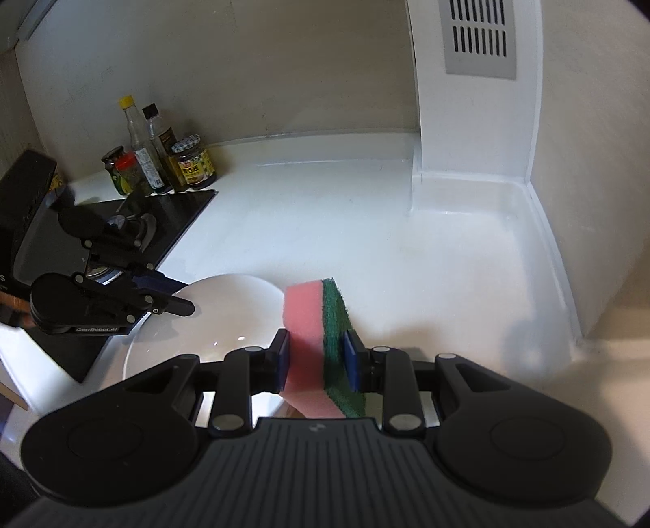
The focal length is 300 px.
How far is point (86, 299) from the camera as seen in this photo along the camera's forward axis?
0.544ft

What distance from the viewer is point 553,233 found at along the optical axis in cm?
23.1

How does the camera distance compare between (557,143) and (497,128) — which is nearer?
(557,143)

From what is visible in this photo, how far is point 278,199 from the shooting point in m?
0.470

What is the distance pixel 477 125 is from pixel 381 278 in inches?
8.21

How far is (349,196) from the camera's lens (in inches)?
17.22

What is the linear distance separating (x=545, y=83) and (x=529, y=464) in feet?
1.115

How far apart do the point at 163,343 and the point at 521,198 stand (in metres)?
0.416

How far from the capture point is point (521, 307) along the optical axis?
0.827ft

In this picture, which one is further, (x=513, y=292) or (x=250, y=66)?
(x=250, y=66)

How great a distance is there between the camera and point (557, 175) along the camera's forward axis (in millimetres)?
217

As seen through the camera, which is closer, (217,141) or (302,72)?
(302,72)

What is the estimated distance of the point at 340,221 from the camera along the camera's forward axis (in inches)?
15.77

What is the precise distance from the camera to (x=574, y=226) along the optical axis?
0.187 metres

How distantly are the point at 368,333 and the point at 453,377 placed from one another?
0.207m

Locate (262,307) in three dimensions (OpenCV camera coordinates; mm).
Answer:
(-49, 39, 251)

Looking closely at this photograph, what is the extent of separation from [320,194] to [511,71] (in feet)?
1.053

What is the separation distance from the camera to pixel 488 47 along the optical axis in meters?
0.215

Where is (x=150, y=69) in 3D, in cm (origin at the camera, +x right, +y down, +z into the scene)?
(-35.8, -40.5, 47.0)

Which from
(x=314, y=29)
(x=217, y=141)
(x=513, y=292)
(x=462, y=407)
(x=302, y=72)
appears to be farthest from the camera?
(x=217, y=141)

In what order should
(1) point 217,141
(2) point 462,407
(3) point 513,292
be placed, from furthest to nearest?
1. (1) point 217,141
2. (3) point 513,292
3. (2) point 462,407

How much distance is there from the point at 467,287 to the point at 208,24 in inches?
22.55

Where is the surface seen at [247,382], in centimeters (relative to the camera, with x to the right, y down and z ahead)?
(-1.9, 3.2, 7.4)
